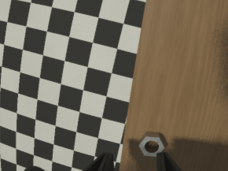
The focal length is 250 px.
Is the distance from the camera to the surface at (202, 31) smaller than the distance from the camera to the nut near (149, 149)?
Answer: Yes
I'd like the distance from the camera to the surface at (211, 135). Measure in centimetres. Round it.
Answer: 14 cm
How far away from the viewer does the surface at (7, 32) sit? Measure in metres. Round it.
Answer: 0.14 m
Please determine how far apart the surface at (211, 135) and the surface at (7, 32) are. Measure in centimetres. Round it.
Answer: 14 cm
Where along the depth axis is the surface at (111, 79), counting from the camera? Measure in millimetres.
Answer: 138 mm
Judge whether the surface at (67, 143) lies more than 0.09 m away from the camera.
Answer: Yes
